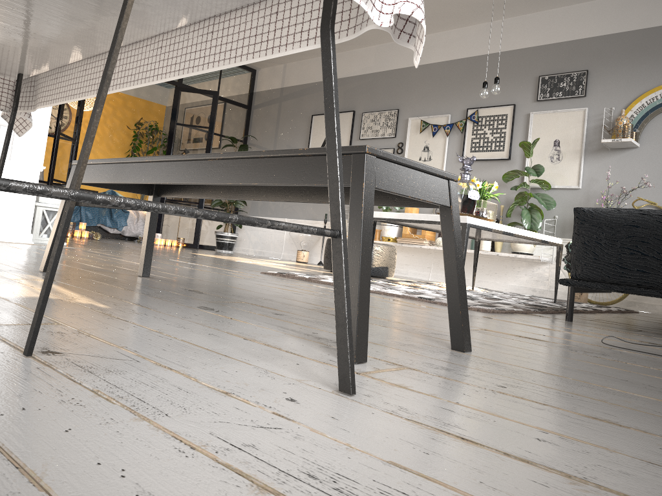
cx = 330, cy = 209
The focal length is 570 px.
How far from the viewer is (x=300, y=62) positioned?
863cm

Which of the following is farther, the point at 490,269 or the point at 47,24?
the point at 490,269

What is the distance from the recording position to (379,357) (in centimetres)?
124

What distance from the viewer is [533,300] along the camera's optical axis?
4270 mm

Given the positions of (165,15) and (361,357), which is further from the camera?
(165,15)

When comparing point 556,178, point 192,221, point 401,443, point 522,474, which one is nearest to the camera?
point 522,474

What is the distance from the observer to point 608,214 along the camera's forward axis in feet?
9.14

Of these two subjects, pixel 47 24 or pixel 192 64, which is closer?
pixel 192 64

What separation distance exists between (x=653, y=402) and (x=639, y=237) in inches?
69.4

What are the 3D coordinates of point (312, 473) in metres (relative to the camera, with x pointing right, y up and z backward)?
(-0.02, -0.26, -0.57)

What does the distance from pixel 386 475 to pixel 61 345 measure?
0.68m

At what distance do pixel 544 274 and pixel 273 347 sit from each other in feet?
16.5

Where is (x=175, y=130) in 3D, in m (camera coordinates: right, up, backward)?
(-2.25, 1.13, -8.27)

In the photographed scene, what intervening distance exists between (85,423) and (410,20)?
2.67ft

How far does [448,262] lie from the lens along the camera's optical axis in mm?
1487

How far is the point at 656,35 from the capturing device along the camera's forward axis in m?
5.29

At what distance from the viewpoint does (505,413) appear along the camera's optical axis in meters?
0.89

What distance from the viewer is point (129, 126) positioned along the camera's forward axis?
34.8ft

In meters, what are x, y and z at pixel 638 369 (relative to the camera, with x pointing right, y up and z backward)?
(0.82, -0.43, -1.52)

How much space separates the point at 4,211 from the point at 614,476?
4.46 metres

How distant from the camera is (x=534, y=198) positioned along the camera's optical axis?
5.88m

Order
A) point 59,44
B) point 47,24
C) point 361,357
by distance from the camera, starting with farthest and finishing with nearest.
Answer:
point 59,44 → point 47,24 → point 361,357

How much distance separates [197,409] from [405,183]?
779 millimetres
